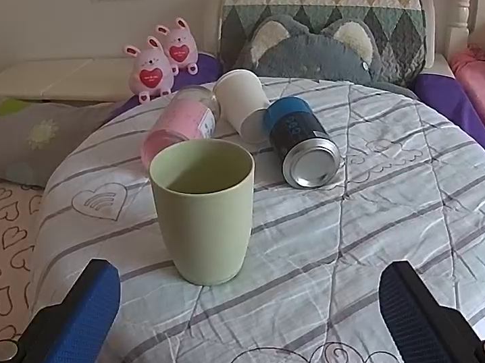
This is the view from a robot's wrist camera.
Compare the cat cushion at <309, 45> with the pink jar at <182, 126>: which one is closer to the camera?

pink jar

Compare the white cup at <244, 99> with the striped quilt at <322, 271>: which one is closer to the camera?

striped quilt

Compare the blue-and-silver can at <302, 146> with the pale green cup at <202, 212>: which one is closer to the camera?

pale green cup

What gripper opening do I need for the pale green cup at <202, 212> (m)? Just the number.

0.07

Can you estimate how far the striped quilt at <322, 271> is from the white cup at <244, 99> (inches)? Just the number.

11

